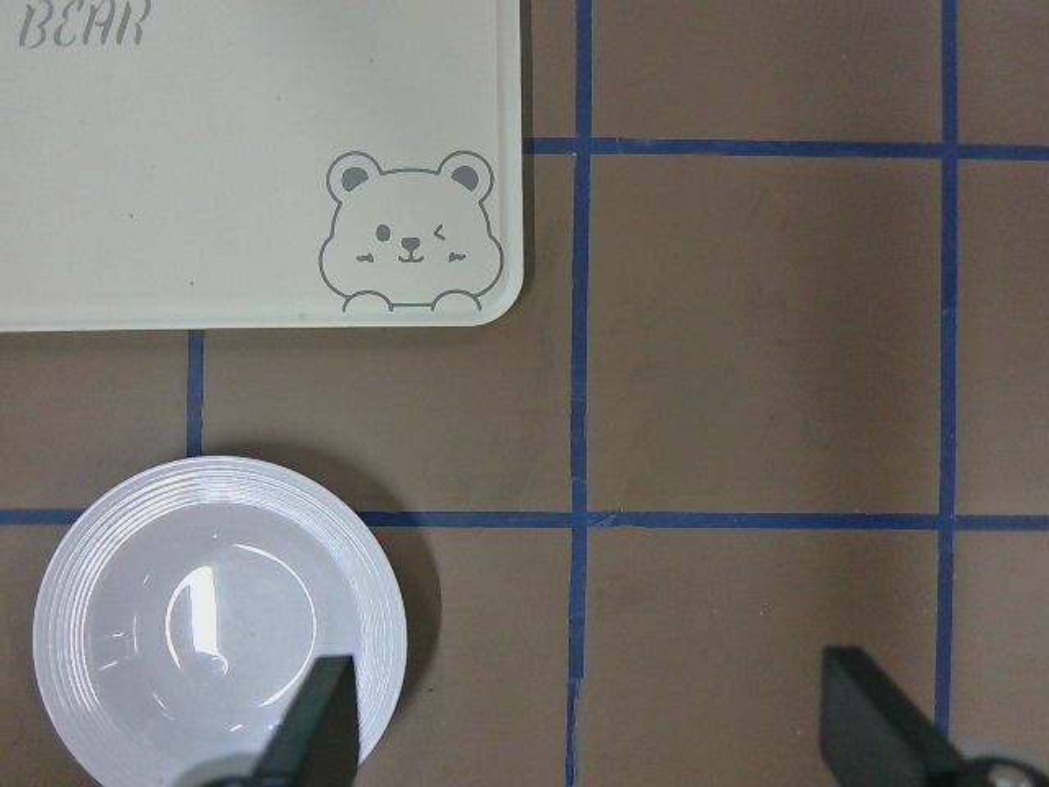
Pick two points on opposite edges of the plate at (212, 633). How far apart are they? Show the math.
True size ≈ 22.2 cm
Edge pixels: (33, 644), (398, 591)
Size in pixels = sqrt((398 - 33)^2 + (644 - 591)^2) = 369 px
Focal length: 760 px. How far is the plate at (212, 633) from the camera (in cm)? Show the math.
Distance = focal length * true size / size in pixels = 760 * 22.2 / 369 = 45.7 cm
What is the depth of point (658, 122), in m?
0.488
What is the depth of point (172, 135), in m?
0.482
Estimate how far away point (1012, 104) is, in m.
0.490
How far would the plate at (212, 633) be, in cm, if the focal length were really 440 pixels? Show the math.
Distance = focal length * true size / size in pixels = 440 * 22.2 / 369 = 26.5 cm
